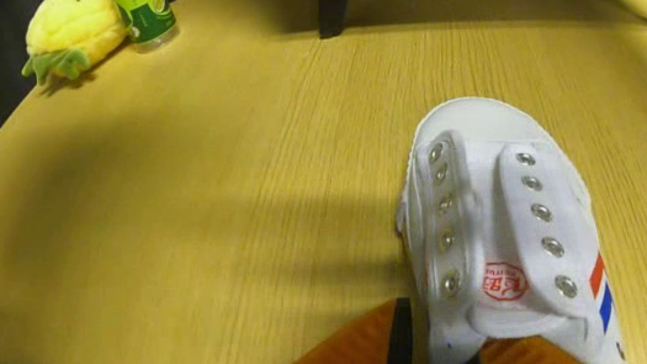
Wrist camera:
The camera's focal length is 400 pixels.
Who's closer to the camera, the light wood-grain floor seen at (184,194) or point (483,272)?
point (483,272)
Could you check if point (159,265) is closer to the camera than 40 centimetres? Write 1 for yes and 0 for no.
1
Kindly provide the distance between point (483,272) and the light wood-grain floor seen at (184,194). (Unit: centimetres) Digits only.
19.8
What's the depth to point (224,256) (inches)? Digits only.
8.9
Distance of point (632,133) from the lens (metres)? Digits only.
0.199
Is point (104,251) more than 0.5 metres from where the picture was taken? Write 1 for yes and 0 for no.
0
